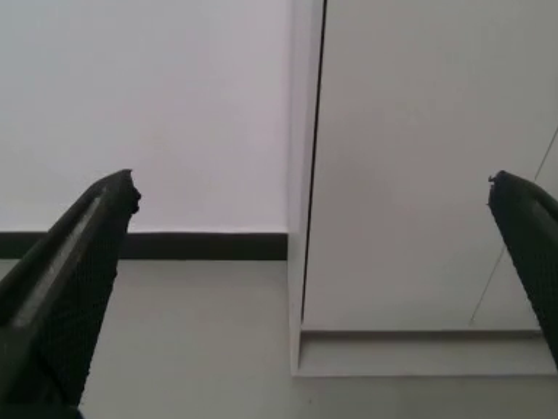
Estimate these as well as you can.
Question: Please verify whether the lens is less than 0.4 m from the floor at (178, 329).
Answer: No

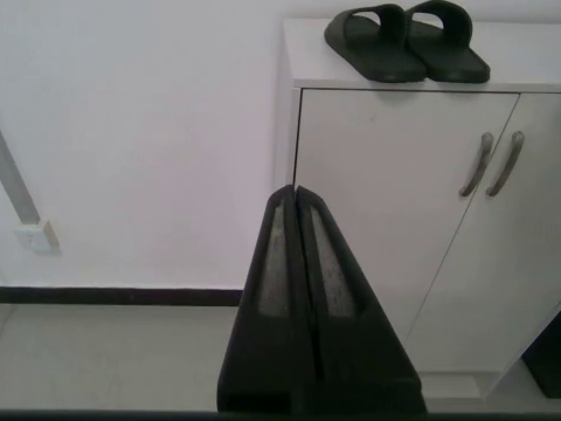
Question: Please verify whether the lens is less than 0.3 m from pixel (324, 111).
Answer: No

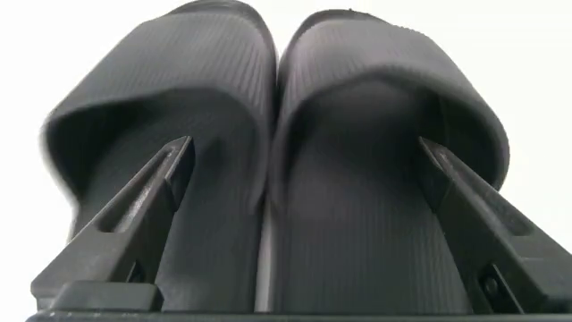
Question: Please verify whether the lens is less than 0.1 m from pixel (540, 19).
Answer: No

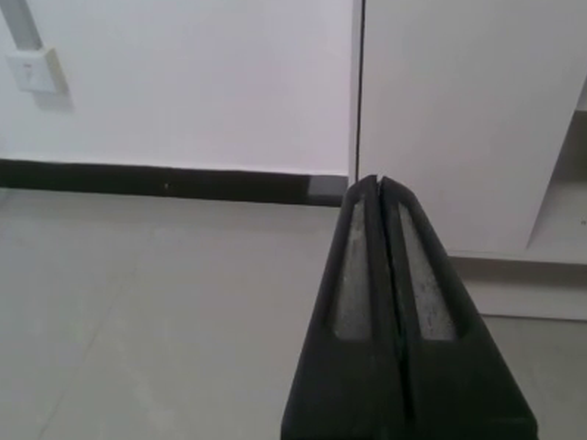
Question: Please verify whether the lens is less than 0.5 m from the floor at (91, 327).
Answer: No

